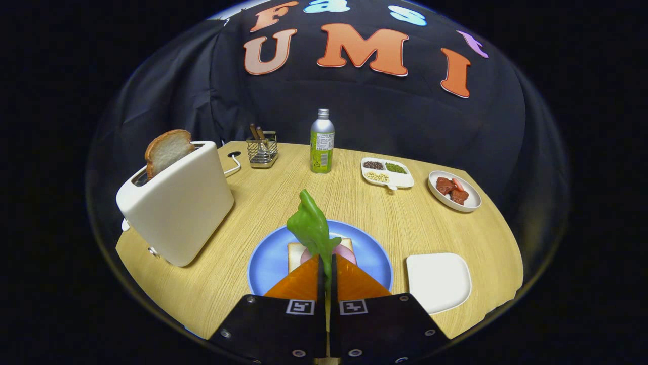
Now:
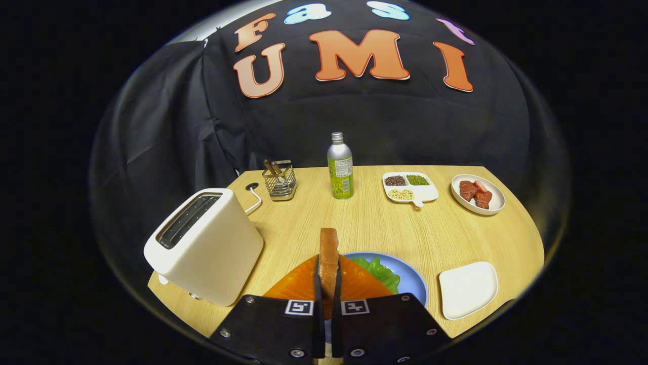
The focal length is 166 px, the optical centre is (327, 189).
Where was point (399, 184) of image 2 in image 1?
[376, 168]
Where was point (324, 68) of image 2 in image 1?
[327, 55]
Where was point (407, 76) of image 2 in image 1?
[404, 73]
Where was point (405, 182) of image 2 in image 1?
[382, 168]
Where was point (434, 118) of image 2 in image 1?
[423, 115]
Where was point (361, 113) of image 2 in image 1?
[353, 100]
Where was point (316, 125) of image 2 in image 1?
[307, 107]
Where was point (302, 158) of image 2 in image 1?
[288, 135]
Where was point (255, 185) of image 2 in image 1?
[237, 153]
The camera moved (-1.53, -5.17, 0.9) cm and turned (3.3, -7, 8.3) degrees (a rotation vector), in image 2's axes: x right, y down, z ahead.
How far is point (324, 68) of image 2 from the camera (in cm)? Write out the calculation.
Match in image 1: (327, 55)
Lens distortion: too large to triangulate
Depth ≈ 47.7 cm
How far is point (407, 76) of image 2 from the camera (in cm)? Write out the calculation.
Match in image 1: (404, 73)
Lens distortion: too large to triangulate
Depth ≈ 41.8 cm
